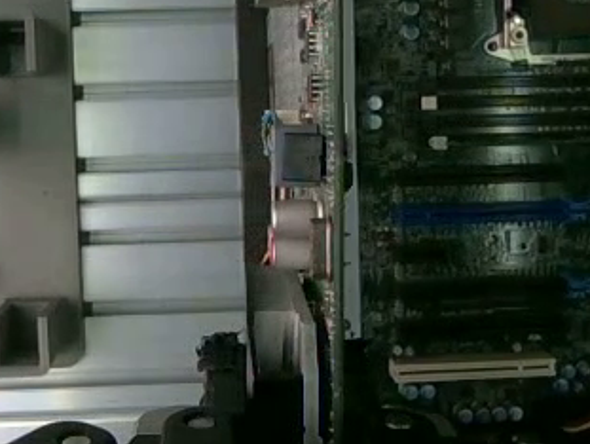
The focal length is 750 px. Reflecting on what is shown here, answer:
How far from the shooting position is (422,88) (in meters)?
0.393

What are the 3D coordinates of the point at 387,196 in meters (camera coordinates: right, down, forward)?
(0.049, -0.014, 0.401)

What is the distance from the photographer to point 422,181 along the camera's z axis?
400 millimetres

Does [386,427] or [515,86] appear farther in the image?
[515,86]

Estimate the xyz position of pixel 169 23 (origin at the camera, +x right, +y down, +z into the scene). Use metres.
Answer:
(-0.068, -0.107, 0.393)

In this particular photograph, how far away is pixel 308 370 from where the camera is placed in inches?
5.00

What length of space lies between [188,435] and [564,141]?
0.346 meters

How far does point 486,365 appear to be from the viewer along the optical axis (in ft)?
1.343

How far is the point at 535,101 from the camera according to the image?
400 millimetres

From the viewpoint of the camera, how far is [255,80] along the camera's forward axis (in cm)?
38.7

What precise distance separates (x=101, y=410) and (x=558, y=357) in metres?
0.253

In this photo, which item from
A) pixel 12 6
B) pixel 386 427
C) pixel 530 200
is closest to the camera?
pixel 386 427

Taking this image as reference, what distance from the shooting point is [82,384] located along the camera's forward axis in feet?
1.373

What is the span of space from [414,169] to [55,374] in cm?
22.7

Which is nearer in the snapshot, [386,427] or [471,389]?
[386,427]

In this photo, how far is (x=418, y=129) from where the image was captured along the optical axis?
0.395 meters

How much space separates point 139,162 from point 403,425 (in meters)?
0.310

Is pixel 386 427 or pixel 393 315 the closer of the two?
pixel 386 427

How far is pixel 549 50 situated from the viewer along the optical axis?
15.63 inches

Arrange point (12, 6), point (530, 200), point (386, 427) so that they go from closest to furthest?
1. point (386, 427)
2. point (12, 6)
3. point (530, 200)

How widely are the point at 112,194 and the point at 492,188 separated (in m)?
0.204

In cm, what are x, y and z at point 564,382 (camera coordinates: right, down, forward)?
(14.3, 8.5, 41.9)
